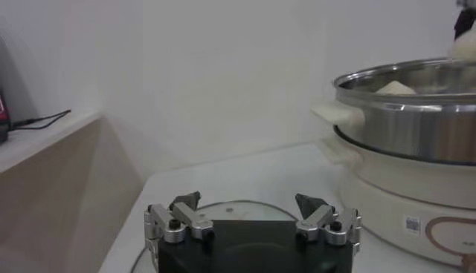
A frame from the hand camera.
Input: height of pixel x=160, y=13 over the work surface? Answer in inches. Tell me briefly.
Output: Relative to the work surface, the height of pixel x=160, y=13 is 15.6 inches.
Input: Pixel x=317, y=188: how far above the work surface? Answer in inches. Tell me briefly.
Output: Pixel x=317, y=188 is 0.0 inches above the work surface.
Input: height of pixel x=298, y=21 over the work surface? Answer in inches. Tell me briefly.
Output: Relative to the work surface, the height of pixel x=298, y=21 is 12.8 inches.
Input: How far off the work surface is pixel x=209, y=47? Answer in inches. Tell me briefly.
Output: Measured up from the work surface, pixel x=209, y=47 is at 11.9 inches.
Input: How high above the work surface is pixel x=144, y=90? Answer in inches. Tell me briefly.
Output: Measured up from the work surface, pixel x=144, y=90 is at 9.1 inches.
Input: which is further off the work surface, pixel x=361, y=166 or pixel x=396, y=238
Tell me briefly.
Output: The one that's higher is pixel x=361, y=166.
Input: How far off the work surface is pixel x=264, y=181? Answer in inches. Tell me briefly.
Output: Measured up from the work surface, pixel x=264, y=181 is at 0.0 inches.
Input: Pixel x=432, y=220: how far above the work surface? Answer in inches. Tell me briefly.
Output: Relative to the work surface, the height of pixel x=432, y=220 is 2.9 inches.
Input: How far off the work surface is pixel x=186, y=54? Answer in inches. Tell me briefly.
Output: Pixel x=186, y=54 is 11.7 inches above the work surface.
